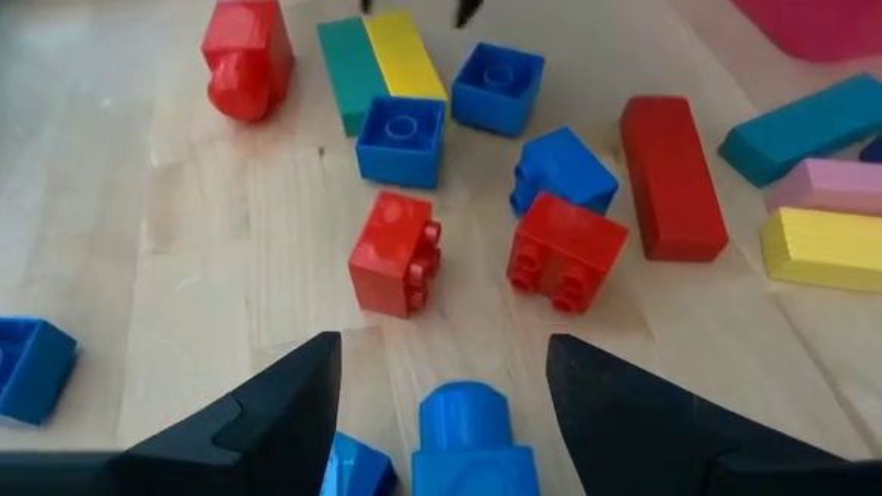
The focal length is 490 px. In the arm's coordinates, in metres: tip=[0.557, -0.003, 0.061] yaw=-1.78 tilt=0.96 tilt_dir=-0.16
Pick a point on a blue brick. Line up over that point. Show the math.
Blue brick: at (471, 462)
Spot straight below the gripper: (448, 408)
Offset right in the picture ≈ 0.005 m
Offset up in the picture ≈ -0.015 m
Picture right, in the arm's axes = (cos(yaw), sin(yaw)) = (cos(-1.78), sin(-1.78)) = (-0.208, -0.978)
Picture up, in the arm's axes = (-sin(yaw), cos(yaw)) = (0.978, -0.208)
Move = offset right · picture right + offset up · picture up = 0.005 · (-0.208, -0.978) + (-0.015) · (0.978, -0.208) = (-0.016, -0.002) m
Target = tip + move = (0.557, -0.003) + (-0.016, -0.002) = (0.541, -0.005) m
Length of the move = √((-0.016)² + (-0.002)²) = 0.016 m
Lined up before moving (within 0.02 m)? 0.016 < 0.02, so yes
